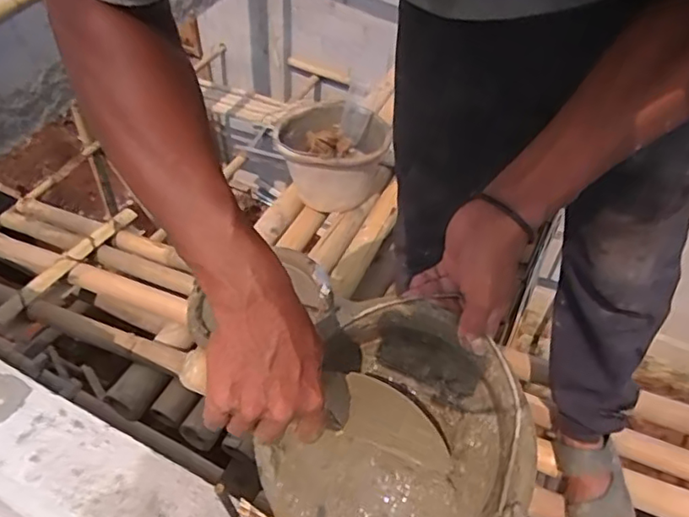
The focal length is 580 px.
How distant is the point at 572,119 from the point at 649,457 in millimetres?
859

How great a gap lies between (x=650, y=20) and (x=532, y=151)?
0.386ft

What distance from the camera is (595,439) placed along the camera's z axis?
94.7cm

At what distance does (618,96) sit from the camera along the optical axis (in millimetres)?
418

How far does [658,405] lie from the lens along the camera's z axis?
108.9 centimetres

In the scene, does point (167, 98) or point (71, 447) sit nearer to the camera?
point (167, 98)

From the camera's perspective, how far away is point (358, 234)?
153.5cm

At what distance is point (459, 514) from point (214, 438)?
714mm

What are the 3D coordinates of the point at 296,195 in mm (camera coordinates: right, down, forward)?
(-131, -173, 1605)

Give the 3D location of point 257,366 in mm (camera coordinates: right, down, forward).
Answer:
(-57, 71, 387)

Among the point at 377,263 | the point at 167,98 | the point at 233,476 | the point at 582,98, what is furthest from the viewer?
the point at 377,263

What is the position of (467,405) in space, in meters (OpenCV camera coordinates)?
(0.120, 0.144, 0.572)

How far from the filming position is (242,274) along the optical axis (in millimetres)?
382

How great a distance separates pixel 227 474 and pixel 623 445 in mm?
778

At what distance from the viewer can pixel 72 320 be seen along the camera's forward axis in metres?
1.20

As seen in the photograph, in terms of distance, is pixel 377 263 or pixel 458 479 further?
pixel 377 263

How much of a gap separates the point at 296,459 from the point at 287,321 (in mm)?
234

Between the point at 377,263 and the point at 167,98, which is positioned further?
the point at 377,263

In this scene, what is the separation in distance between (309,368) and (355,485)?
0.20 m

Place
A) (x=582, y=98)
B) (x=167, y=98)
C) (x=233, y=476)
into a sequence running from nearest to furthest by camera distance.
(x=167, y=98), (x=582, y=98), (x=233, y=476)

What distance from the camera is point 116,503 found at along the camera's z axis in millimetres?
634

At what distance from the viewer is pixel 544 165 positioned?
0.44 metres

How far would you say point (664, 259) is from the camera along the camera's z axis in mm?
720
